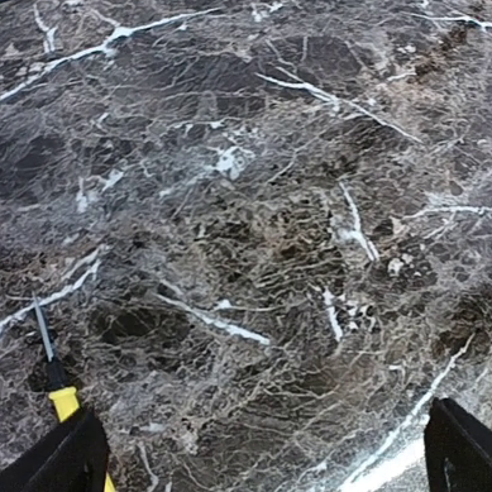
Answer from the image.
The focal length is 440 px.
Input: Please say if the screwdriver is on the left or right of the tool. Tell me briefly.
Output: That's left.
